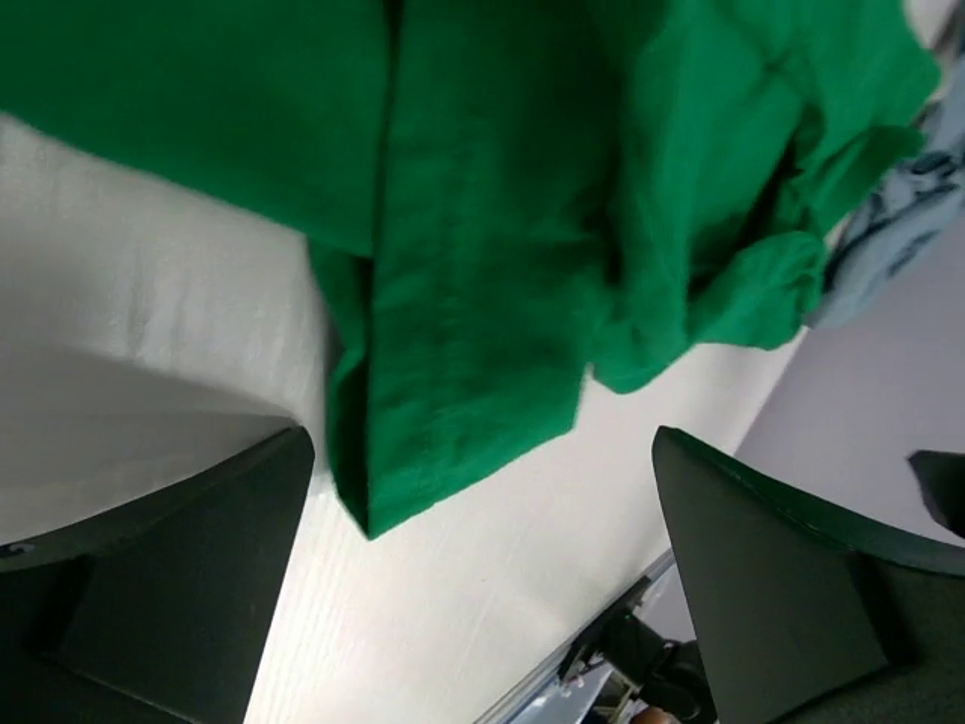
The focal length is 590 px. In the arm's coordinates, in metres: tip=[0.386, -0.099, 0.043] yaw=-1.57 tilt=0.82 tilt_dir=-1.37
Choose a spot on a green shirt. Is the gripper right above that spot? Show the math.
Green shirt: at (537, 192)
Going straight down, the gripper lands at: (450, 417)
Error right in the image ≈ 0.029 m
Error up in the image ≈ 0.053 m
Image right, in the arm's axes = (cos(yaw), sin(yaw)) = (cos(-1.57), sin(-1.57)) = (0.001, -1.000)
Image up, in the arm's axes = (-sin(yaw), cos(yaw)) = (1.000, 0.001)
Move = error right × image right + error up × image up = 0.029 × (0.001, -1.000) + 0.053 × (1.000, 0.001) = (0.053, -0.029) m
Target = tip + move = (0.386, -0.099) + (0.053, -0.029) = (0.439, -0.128) m
Length of the move = √(0.053² + (-0.029)²) = 0.060 m
Lined up (within 0.02 m)? 0.060 ≥ 0.02, so no
